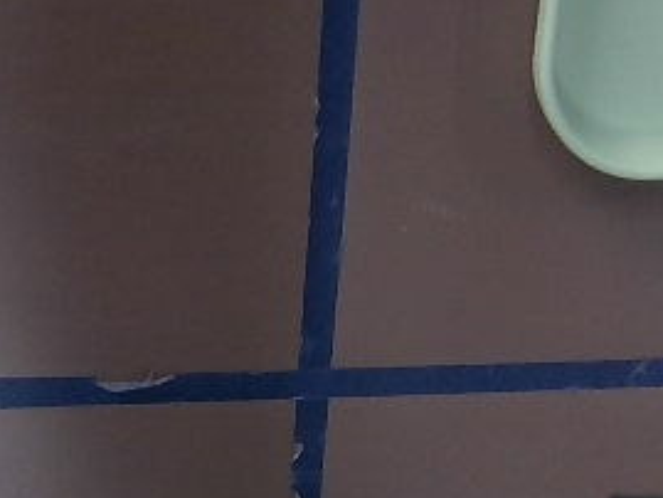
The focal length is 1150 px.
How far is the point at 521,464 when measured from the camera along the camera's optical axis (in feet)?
1.218

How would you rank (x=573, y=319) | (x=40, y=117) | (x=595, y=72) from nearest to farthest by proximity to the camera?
1. (x=40, y=117)
2. (x=595, y=72)
3. (x=573, y=319)

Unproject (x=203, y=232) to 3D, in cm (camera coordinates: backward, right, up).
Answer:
(-31.9, -3.6, 0.4)

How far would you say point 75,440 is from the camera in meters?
0.333

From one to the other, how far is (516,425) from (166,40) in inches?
6.37

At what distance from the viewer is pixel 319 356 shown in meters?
0.341

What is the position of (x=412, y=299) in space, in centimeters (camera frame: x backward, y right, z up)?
(-34.1, 2.3, -1.5)

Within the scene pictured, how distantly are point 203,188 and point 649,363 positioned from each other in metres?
0.150

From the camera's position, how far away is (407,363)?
349 mm

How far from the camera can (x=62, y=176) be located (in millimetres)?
304

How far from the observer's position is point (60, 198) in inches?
12.04

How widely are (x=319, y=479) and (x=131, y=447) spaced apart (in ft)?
0.195

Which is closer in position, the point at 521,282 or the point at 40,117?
the point at 40,117

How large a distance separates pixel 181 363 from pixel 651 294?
141 millimetres

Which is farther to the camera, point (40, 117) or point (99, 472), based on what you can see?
point (99, 472)

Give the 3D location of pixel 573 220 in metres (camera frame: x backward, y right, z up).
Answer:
(-0.343, 0.068, 0.008)

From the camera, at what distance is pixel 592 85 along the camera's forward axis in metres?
0.328

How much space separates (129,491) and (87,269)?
7.3 cm

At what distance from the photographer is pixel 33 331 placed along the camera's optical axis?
0.318 m

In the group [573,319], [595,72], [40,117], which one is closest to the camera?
[40,117]

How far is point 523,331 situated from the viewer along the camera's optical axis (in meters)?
0.354

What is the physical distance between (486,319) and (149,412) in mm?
103

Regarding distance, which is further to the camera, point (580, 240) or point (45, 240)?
point (580, 240)
